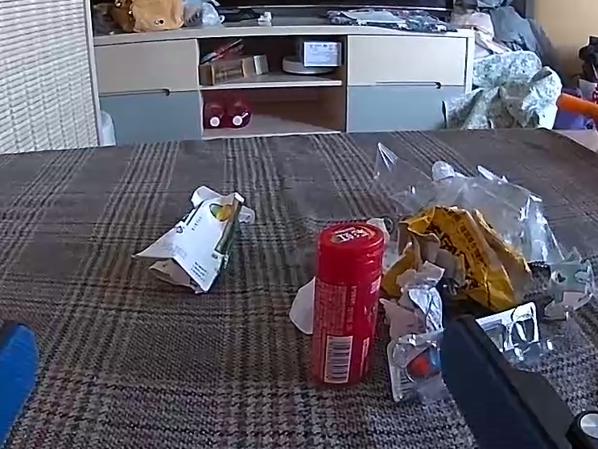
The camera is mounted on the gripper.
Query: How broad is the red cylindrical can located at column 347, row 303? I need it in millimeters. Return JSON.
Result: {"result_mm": 35}
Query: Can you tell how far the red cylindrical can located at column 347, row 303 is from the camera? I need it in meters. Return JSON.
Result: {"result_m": 0.234}
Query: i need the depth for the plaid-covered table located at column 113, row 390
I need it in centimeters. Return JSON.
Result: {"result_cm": 25.7}
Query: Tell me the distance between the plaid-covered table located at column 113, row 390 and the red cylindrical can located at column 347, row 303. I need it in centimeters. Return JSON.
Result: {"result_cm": 13.9}
